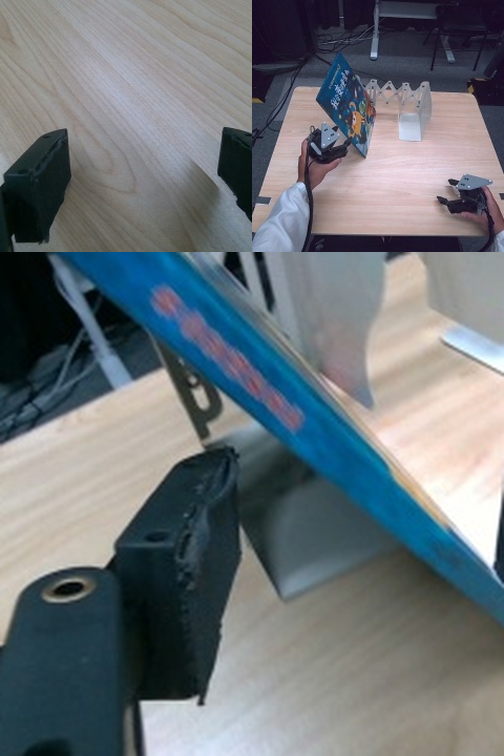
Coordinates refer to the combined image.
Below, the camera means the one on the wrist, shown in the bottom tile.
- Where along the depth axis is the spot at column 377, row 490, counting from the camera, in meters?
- Around 0.096 meters.
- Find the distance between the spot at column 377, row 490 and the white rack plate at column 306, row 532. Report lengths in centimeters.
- Around 18.0 centimeters.
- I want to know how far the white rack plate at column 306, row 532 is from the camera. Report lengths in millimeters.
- Around 275 millimeters.
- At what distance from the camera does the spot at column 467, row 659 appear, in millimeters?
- Around 205 millimeters.
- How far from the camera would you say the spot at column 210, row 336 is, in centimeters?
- Around 7.4 centimeters.
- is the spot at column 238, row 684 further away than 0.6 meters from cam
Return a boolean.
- False
